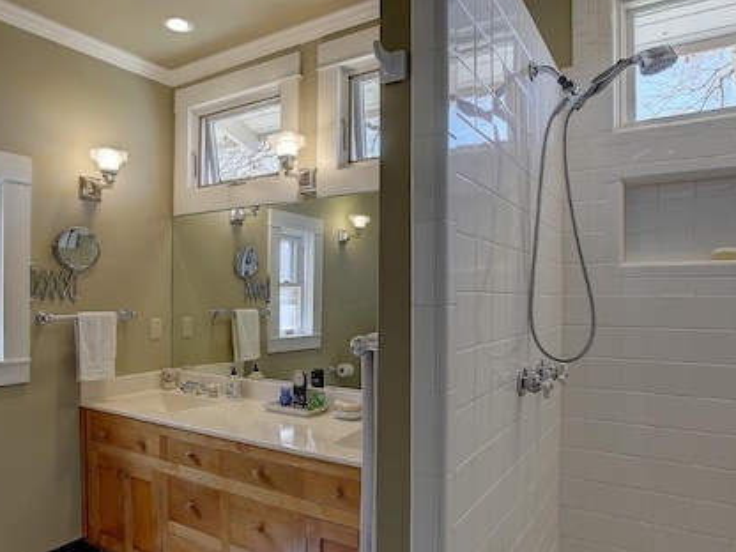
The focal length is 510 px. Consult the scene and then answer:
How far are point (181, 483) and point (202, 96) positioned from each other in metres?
2.11

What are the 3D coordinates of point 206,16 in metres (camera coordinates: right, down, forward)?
(-0.78, -1.24, 2.55)

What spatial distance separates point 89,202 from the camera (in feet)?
9.01

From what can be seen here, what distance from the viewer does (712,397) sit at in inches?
67.5

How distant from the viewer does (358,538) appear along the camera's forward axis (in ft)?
5.53

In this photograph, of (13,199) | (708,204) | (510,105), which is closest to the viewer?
(510,105)

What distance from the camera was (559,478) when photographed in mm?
1951

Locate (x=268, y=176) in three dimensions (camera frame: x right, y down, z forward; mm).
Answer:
(-534, -529, 2790)

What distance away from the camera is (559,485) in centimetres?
195

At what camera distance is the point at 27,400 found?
2454mm

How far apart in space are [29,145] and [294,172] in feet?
4.14

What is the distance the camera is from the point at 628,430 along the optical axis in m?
1.84

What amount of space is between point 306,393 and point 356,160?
3.81 feet

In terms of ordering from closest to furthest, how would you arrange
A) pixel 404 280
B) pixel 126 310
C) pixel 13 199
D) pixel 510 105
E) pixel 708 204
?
pixel 404 280 → pixel 510 105 → pixel 708 204 → pixel 13 199 → pixel 126 310

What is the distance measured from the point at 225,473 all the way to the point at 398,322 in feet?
4.42

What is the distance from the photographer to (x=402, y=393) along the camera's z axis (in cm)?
108

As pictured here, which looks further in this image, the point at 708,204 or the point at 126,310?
the point at 126,310

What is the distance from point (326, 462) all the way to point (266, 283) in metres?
1.26

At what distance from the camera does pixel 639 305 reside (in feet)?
6.03

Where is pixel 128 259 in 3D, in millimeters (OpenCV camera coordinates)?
(-1351, -89, 2918)

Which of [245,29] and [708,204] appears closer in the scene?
[708,204]

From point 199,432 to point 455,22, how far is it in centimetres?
180
